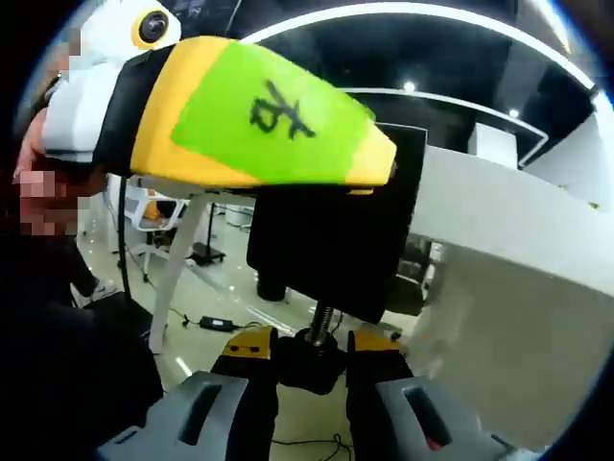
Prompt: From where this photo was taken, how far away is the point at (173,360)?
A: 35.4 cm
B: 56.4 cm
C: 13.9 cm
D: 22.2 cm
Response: B

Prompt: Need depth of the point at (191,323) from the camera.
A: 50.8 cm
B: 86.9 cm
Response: B

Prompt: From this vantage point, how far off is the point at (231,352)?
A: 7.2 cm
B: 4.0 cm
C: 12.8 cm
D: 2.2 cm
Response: A

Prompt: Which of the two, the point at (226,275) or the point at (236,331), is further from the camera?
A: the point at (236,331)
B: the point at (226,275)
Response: B

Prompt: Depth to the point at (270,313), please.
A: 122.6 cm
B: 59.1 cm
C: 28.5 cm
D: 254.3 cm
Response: A

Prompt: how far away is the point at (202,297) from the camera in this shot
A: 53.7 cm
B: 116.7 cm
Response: B

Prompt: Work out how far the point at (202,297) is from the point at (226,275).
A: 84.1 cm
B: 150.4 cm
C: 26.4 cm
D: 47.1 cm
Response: D

